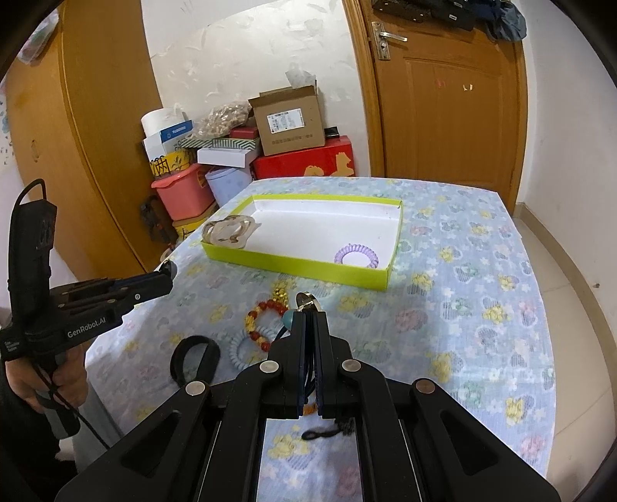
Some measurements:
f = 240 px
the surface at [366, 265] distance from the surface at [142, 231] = 927 mm.
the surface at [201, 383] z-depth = 63 mm.
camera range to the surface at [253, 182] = 598 mm.
